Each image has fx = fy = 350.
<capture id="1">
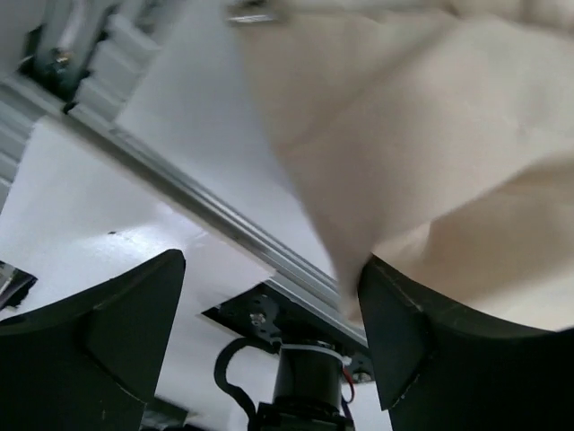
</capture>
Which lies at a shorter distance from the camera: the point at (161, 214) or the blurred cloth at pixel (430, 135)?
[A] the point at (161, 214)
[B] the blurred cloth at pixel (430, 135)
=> [B] the blurred cloth at pixel (430, 135)
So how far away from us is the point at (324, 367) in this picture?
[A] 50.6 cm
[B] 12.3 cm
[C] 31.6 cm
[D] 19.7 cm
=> [C] 31.6 cm
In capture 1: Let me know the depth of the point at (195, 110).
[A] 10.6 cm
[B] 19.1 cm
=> [B] 19.1 cm
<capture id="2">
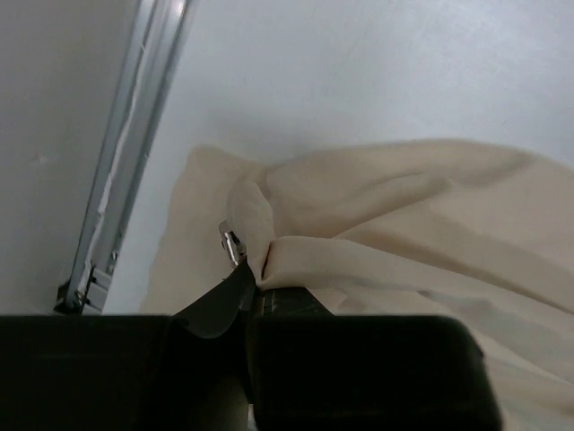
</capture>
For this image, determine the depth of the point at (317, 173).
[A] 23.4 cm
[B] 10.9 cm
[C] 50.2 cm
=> [A] 23.4 cm
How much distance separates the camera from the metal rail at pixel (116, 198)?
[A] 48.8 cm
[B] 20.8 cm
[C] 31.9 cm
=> [C] 31.9 cm
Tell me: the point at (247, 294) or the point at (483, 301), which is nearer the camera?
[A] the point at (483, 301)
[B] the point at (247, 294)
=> [B] the point at (247, 294)
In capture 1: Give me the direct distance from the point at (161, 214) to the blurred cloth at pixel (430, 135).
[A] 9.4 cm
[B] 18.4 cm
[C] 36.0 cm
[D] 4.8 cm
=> [B] 18.4 cm
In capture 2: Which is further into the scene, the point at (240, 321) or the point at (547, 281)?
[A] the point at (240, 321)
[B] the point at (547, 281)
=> [B] the point at (547, 281)
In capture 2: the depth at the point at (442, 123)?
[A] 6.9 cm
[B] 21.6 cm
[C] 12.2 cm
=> [B] 21.6 cm
